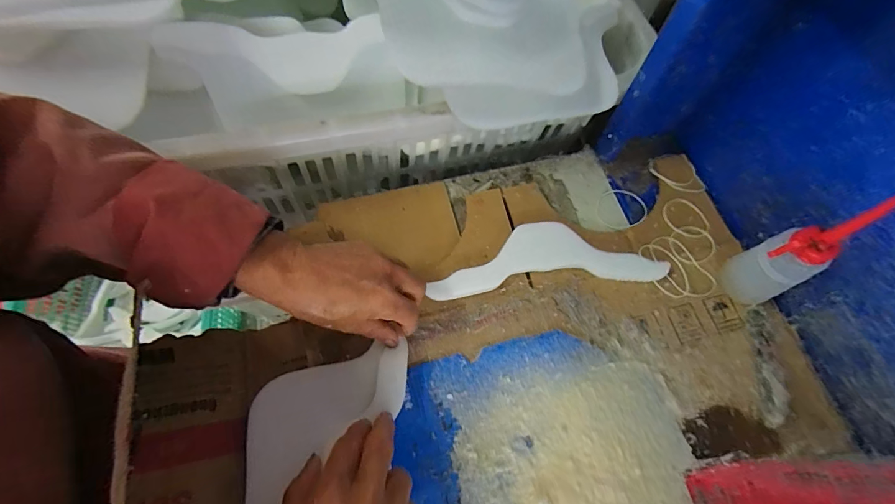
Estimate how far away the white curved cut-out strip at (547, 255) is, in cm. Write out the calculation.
Edges: (426, 288), (671, 265)
Physical size ≈ 26.7 cm
Size in pixels = √((671 - 426)² + (288 - 265)²) = 246 px
Focal length ≈ 400 px
Depth = focal length × physical size / size in pixels = 400 × 26.7 / 246 = 43.4 cm
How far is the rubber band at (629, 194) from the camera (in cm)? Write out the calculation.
Edges: (595, 209), (648, 209)
Physical size ≈ 6.3 cm
Size in pixels = 648 - 595 = 53 px
Depth = focal length × physical size / size in pixels = 400 × 6.3 / 53 = 47.5 cm
